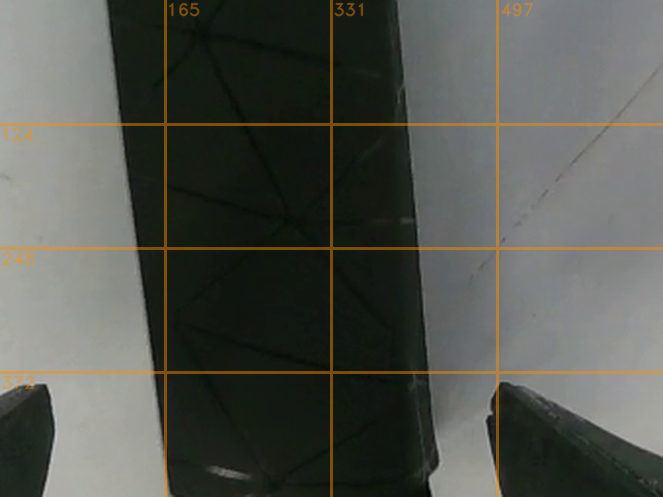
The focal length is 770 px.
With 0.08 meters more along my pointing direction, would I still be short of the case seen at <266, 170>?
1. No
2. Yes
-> 1
